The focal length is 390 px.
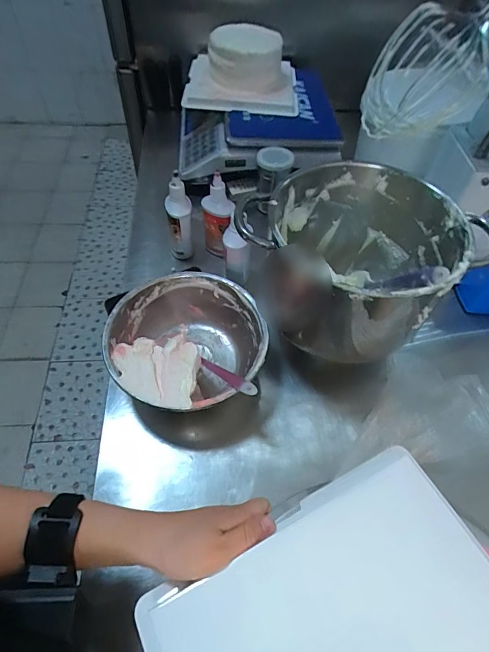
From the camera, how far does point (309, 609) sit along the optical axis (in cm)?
29.7

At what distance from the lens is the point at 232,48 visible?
696mm

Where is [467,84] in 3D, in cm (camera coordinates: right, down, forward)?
(32.7, -35.5, 56.7)

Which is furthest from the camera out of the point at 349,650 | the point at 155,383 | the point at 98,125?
the point at 98,125

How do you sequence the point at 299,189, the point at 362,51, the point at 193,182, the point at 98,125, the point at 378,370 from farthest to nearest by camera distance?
the point at 98,125
the point at 362,51
the point at 193,182
the point at 378,370
the point at 299,189

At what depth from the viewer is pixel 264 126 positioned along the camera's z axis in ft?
2.50

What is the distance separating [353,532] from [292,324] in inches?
11.33

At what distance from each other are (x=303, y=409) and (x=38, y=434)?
1.08 m

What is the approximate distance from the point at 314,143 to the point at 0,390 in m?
1.29

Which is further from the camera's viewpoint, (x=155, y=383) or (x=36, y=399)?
(x=36, y=399)

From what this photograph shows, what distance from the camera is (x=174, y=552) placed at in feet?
0.97

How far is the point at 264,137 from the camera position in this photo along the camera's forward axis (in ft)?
2.52

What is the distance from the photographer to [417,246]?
0.54 metres

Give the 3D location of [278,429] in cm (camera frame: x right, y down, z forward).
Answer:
(4.6, 14.0, 51.8)

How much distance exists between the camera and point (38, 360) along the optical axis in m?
1.41

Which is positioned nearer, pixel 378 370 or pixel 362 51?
pixel 378 370

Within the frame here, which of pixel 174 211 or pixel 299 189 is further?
pixel 174 211

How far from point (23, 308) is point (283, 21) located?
1314 millimetres

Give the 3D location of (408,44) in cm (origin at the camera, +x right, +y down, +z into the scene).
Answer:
(21.5, -36.9, 50.6)

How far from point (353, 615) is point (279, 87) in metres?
0.91

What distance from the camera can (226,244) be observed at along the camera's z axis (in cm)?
58.9

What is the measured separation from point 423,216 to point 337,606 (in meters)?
0.45

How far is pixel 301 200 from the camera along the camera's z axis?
0.53 meters
